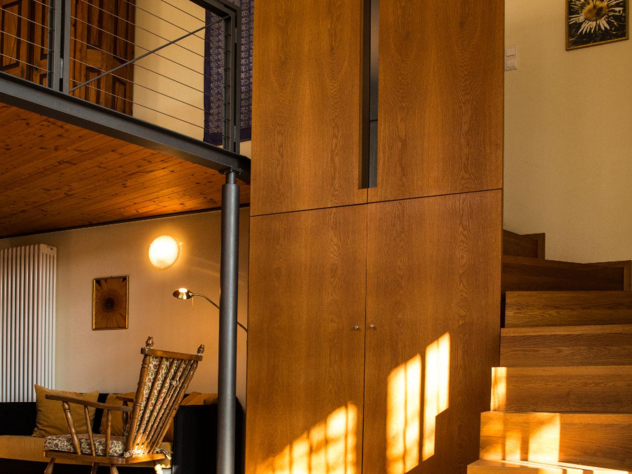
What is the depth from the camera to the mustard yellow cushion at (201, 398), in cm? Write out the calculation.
Edge pixels: (183, 399), (217, 397)
Actual size across the view ≈ 25.3 cm
Apparent size = √((217 - 183)² + (399 - 397)²) = 34 px
Focal length ≈ 760 px
Distance from the camera = focal length · actual size / apparent size = 760 · 25.3 / 34 = 565.5 cm
